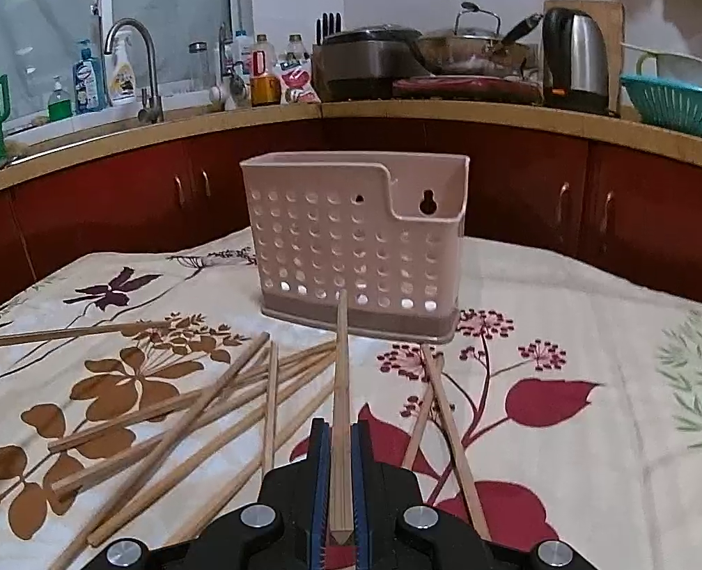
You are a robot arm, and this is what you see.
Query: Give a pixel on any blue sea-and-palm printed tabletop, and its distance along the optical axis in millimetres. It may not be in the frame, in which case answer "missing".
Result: missing
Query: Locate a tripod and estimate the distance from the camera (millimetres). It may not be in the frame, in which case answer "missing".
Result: missing
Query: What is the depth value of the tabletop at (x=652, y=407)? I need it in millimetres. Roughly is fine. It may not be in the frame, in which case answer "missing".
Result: 253 mm
